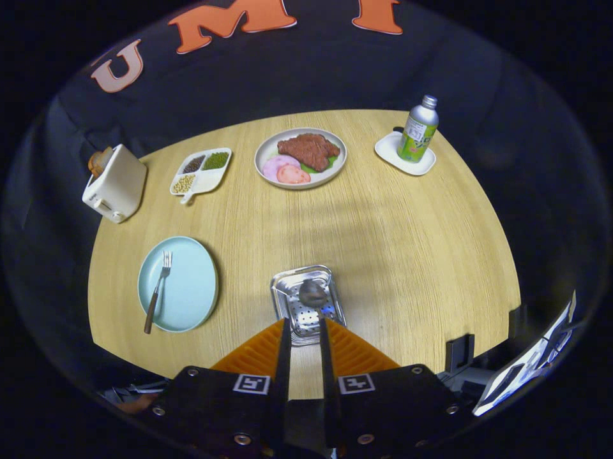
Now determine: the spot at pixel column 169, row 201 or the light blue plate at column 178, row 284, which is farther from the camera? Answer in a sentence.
Between the light blue plate at column 178, row 284 and the spot at pixel column 169, row 201, the one that lies farther from the camera is the spot at pixel column 169, row 201.
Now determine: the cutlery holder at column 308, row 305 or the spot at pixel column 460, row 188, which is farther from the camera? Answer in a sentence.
Between the spot at pixel column 460, row 188 and the cutlery holder at column 308, row 305, the one that lies farther from the camera is the spot at pixel column 460, row 188.
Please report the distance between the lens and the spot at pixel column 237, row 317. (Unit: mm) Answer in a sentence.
The spot at pixel column 237, row 317 is at a depth of 309 mm.
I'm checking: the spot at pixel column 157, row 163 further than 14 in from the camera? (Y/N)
Y
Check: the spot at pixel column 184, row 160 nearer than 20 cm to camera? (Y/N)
N
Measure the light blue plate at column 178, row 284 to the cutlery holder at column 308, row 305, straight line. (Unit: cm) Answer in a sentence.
Taking depth into account, the light blue plate at column 178, row 284 and the cutlery holder at column 308, row 305 are 25.8 cm apart.
